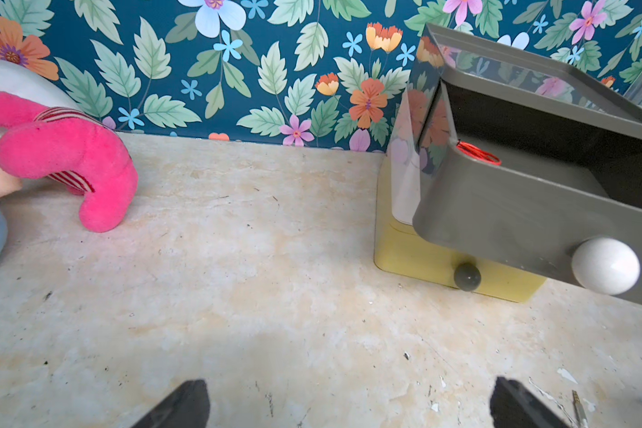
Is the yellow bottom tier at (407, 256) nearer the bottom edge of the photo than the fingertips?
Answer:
No.
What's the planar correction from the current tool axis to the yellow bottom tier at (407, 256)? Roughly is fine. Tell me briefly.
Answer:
You'd move 2 inches right and 4 inches down.
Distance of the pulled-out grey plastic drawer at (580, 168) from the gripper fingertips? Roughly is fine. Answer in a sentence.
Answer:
Measured at the fingertips, my distance to the pulled-out grey plastic drawer at (580, 168) is 13 inches.
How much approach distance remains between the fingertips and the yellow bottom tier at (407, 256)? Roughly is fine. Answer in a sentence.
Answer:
Along the tool axis, the yellow bottom tier at (407, 256) sits beyond the tool tip by 9 inches.
